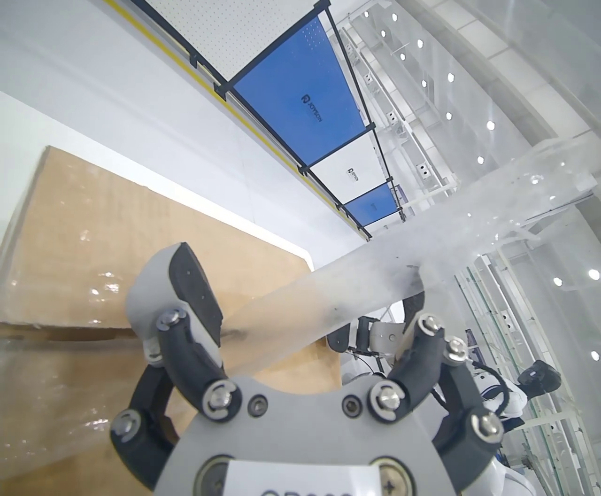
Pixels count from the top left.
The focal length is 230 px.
Prompt: Can you estimate how far the surface at (396, 60) is from the surface at (303, 11), in metres?
Response: ~6.81 m

Prompt: What's the z-distance of the surface at (428, 15) from the camera, in metres?
Response: ~5.94 m

Prompt: Say how far the surface at (191, 291) is from the surface at (235, 302). (Unit: metres)
Response: ~0.12 m

Prompt: Give me the depth of the surface at (235, 302). (Unit: metres)
Response: ~0.21 m

Prompt: How far back from the lens is the surface at (412, 435), in metres?
Response: ~0.06 m

Prompt: Which is the far one, the surface at (191, 291) or the surface at (396, 60)?
Response: The surface at (396, 60)

